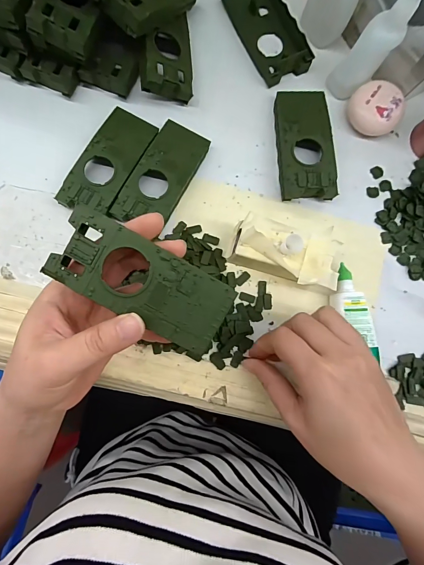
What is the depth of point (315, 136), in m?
0.274
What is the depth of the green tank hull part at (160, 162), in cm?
27.8
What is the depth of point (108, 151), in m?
0.268
